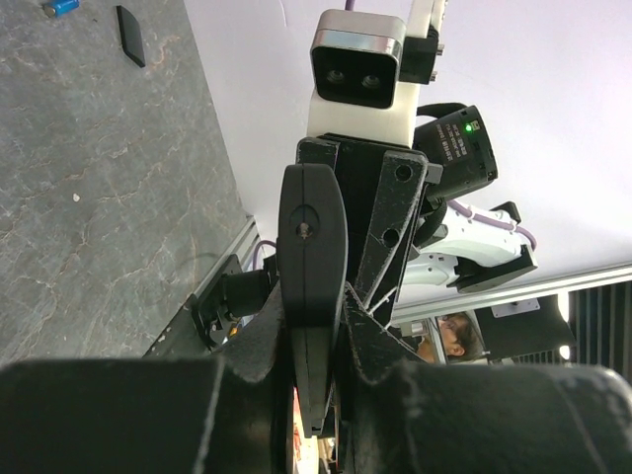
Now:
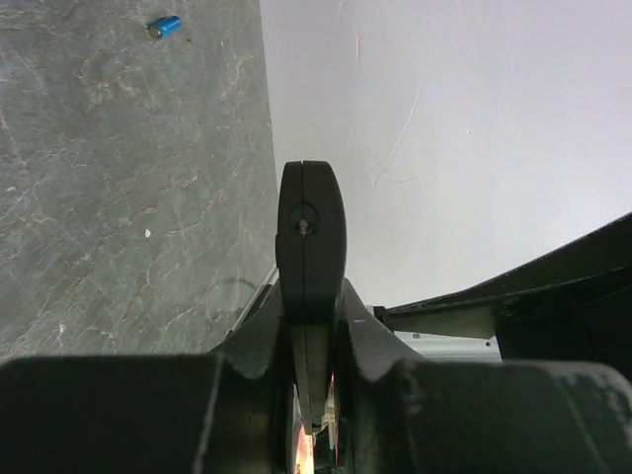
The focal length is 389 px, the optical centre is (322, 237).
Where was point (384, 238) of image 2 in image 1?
hidden
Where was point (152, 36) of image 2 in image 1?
[48, 15]
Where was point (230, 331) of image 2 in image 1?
[192, 295]
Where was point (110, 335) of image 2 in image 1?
[47, 284]
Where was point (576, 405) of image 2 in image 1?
on the gripper
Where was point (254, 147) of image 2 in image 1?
[194, 125]
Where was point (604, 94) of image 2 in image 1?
[525, 23]
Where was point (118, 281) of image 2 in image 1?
[48, 238]
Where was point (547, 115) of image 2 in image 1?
[476, 52]
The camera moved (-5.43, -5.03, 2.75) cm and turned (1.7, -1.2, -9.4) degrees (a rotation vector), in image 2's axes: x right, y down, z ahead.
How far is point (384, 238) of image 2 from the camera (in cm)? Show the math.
Same point in image 1: hidden, so can't triangulate
Depth ≈ 80.1 cm
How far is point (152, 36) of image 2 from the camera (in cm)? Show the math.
Same point in image 1: (48, 15)
Lens distortion: small
With the camera's turn undone = (48, 15) rotated by (-1.7, 1.2, 9.4) degrees = (102, -7)
Shift in x = 102 − 152 = -50 px
Pixels from centre = 102 − 322 = -220 px
Depth = (focal length × move right − pixels from centre × move ahead) ÷ shift = (389 × (-5.43) − (-220) × 2.75) ÷ (-50) = (-2112.27 − (-605)) ÷ (-50) = -1507.27 ÷ (-50) = 30.1 cm
